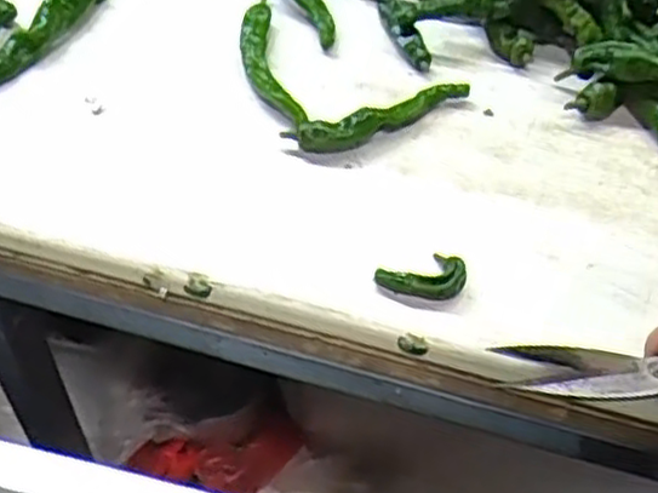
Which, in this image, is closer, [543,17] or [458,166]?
[458,166]

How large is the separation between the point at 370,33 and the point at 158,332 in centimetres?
29.2

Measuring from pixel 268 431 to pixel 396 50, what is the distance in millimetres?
551

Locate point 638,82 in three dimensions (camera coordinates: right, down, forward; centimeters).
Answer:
(21.4, -11.3, 57.8)

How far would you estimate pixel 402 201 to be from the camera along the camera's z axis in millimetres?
534

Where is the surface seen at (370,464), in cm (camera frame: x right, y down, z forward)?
(5.1, 26.9, 104.2)

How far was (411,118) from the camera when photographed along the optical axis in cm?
58.6

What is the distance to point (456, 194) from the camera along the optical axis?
1.742 feet

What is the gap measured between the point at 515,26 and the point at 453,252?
0.754 feet

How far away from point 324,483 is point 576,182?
655 millimetres

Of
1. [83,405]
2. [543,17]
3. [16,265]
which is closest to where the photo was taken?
[16,265]

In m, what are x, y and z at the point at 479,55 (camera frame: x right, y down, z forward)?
(0.115, -0.146, 0.640)

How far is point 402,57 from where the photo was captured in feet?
2.046

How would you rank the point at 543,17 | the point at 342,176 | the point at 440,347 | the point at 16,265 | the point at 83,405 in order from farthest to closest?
1. the point at 83,405
2. the point at 543,17
3. the point at 342,176
4. the point at 16,265
5. the point at 440,347

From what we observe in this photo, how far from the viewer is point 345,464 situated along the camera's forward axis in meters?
1.055

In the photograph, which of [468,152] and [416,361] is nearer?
[416,361]

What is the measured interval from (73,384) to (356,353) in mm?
569

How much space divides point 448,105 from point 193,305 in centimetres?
23.8

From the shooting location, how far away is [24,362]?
2.020 ft

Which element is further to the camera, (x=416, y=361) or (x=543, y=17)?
(x=543, y=17)

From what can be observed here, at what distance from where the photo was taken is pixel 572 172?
55.6 centimetres

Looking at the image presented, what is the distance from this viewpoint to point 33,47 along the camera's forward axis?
612 mm

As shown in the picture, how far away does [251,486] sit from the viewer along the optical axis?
1.020 metres
